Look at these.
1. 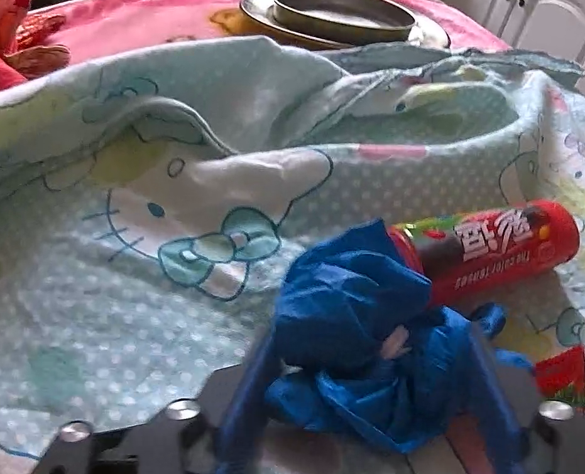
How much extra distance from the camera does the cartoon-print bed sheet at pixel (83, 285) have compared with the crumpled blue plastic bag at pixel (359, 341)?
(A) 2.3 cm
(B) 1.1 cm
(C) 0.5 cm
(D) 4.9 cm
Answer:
A
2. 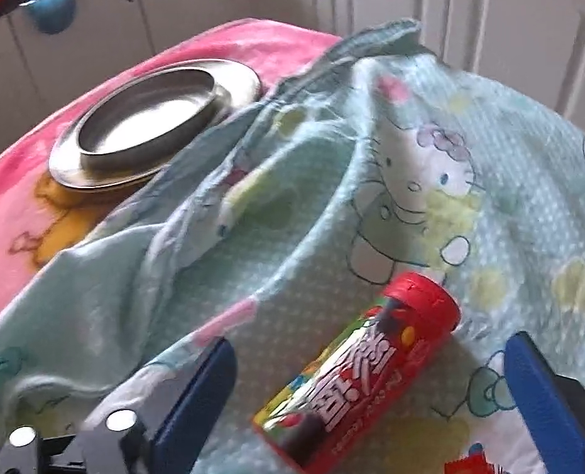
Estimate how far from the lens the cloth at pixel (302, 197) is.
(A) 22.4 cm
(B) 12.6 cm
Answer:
A
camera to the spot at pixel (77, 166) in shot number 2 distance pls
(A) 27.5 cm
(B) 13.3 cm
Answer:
A
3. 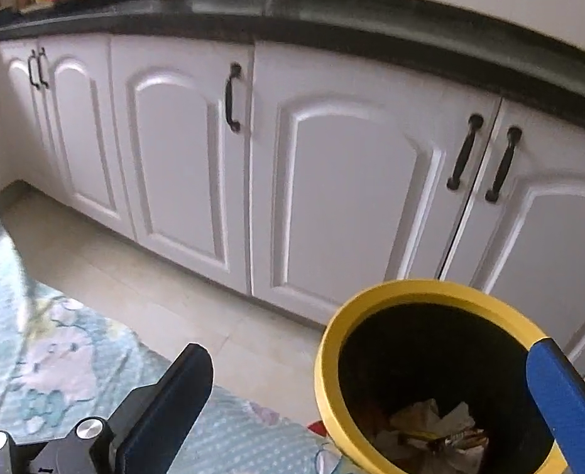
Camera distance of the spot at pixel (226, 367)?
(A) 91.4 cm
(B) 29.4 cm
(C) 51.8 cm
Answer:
A
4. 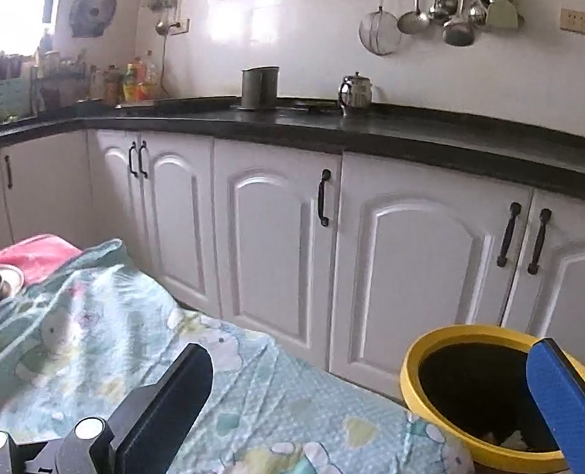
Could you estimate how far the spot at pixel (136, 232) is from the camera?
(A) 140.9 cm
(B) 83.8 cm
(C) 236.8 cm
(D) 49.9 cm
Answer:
A
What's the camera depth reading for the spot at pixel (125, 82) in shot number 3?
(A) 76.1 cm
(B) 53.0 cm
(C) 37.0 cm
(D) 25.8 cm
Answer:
A
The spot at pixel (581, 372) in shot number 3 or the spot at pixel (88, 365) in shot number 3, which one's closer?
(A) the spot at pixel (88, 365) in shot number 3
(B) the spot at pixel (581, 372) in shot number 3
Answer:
A
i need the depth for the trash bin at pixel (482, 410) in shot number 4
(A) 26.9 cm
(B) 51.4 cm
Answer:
B
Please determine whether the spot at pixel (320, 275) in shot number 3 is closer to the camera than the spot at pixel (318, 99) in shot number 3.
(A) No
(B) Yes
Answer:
A
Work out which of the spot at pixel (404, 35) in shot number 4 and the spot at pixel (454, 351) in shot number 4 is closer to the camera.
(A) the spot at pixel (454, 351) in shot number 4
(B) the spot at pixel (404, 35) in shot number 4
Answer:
A
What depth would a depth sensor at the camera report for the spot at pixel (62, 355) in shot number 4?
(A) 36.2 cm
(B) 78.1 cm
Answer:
A
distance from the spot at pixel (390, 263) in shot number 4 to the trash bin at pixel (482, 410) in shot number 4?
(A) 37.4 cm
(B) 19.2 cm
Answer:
A
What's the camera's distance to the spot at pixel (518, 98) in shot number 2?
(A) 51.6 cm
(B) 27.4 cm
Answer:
B
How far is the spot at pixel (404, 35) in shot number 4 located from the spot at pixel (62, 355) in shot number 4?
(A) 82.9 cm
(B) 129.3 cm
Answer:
B
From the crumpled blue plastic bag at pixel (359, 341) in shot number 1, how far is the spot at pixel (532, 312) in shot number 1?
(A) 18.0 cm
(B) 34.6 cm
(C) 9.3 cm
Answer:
C
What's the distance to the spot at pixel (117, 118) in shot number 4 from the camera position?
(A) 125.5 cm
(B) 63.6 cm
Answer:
A
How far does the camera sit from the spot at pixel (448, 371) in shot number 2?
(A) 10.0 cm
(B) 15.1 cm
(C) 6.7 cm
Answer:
B
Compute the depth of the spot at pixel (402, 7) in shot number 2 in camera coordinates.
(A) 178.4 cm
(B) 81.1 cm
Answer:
B
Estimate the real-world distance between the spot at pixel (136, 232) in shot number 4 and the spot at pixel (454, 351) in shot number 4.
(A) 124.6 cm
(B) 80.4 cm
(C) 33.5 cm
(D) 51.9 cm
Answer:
A
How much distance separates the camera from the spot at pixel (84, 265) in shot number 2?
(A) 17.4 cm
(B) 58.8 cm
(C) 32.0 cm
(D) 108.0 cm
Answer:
A
